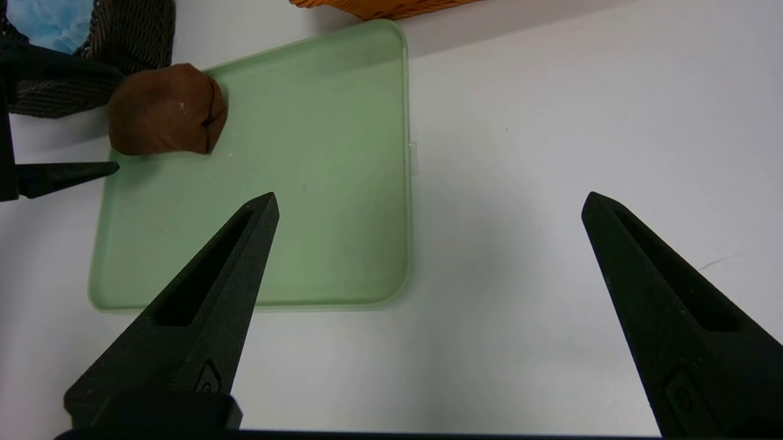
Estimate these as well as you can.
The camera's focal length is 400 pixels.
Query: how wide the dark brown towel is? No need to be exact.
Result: 0.08 m.
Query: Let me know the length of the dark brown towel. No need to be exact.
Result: 0.13 m.
